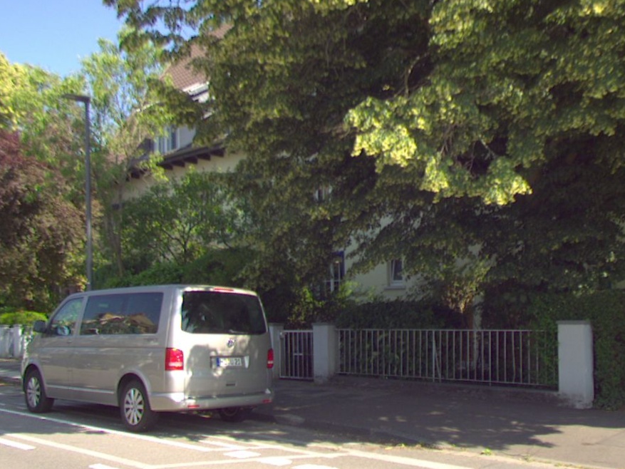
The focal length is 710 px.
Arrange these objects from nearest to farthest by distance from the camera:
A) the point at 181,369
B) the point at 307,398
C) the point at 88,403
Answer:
the point at 181,369 → the point at 88,403 → the point at 307,398

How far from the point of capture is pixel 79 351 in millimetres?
10404

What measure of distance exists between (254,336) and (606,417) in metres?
5.03

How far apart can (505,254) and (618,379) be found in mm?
3287

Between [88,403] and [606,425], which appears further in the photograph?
[88,403]

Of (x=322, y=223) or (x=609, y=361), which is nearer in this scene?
(x=609, y=361)

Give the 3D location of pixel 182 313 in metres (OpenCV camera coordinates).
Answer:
(-1.66, 0.99, 9.19)

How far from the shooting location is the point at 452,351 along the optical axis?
1331 cm

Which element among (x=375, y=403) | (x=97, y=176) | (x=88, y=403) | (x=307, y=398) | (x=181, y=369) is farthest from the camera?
(x=97, y=176)

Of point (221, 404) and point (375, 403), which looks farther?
point (375, 403)

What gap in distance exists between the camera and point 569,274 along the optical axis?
10.5 metres

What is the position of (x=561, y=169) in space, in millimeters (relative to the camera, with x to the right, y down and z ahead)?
(3711, -927, 10473)

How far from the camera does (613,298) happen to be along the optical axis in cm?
1027

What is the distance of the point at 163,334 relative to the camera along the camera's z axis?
29.4ft

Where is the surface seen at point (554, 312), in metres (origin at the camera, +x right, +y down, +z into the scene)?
(3.76, 1.18, 10.79)

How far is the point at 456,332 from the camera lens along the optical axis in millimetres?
11986

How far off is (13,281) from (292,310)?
13957 millimetres

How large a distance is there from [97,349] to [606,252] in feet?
25.0

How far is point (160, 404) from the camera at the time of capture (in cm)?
891

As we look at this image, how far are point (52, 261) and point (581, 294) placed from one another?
20640mm

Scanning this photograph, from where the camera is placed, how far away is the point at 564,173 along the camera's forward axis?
10164 millimetres

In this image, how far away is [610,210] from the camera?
12.4 metres

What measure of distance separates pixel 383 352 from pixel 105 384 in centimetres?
544
